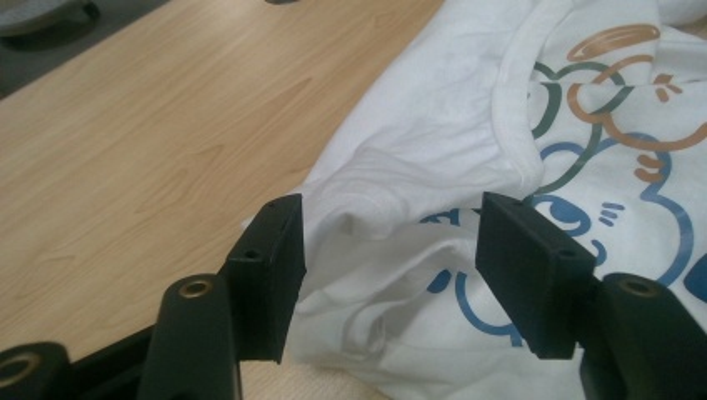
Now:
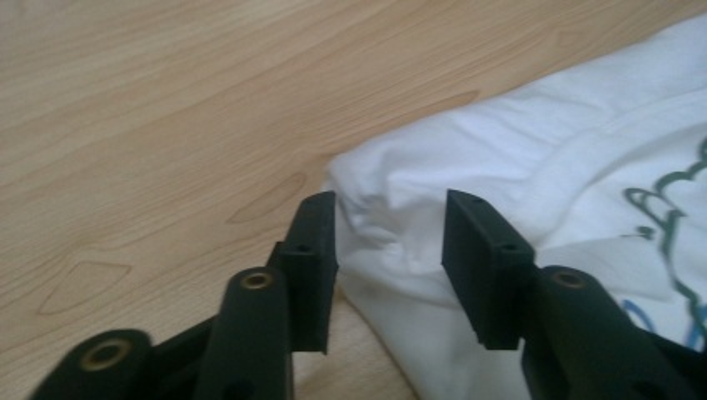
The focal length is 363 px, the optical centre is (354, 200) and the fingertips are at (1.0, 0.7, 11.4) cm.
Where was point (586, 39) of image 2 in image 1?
[397, 15]
